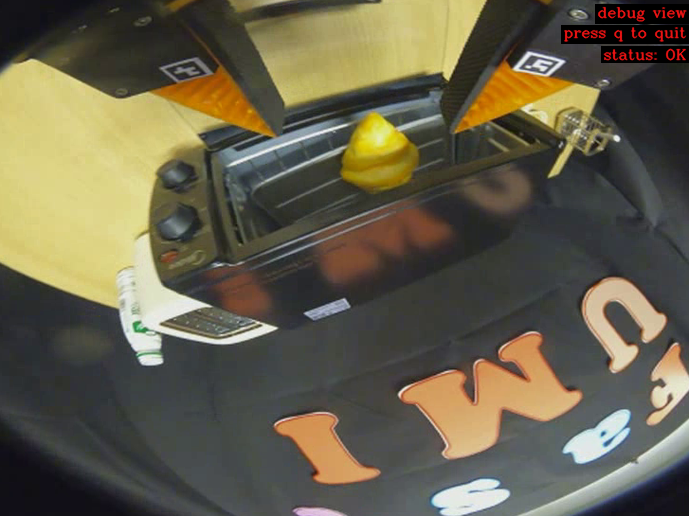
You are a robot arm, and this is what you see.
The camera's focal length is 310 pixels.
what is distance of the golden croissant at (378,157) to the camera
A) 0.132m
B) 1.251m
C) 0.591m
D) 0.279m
D
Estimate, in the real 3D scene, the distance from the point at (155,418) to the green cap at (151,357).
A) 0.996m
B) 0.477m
B
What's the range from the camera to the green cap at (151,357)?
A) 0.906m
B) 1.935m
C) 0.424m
C
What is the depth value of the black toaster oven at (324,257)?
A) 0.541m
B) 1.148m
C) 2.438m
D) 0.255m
D
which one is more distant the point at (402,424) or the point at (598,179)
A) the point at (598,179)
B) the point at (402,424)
A
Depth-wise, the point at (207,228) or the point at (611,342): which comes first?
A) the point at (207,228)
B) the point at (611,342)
A
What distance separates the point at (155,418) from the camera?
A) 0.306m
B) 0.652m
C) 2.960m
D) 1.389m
B
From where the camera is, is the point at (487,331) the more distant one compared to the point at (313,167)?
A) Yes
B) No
A
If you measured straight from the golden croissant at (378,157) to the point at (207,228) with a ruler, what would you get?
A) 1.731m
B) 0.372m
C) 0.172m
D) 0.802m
C
